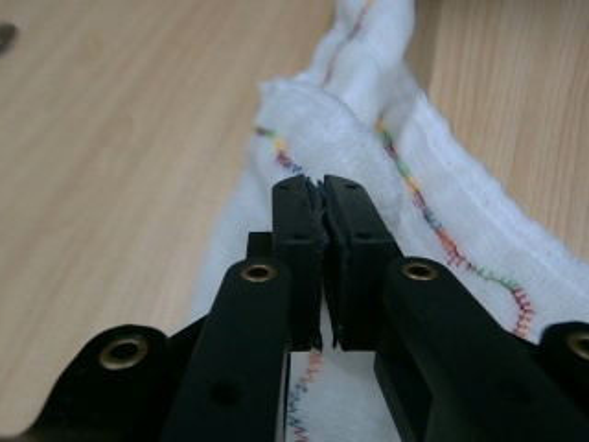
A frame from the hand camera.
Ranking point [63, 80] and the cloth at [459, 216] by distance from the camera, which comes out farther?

Point [63, 80].

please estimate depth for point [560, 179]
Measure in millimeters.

Approximately 166 millimeters.

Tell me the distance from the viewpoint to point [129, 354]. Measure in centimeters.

Approximately 6.3 centimeters.

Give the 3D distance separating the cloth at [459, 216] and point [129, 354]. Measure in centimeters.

Approximately 13.9 centimeters.

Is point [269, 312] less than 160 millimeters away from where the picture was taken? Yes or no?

Yes.

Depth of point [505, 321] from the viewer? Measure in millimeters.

Approximately 135 millimeters.

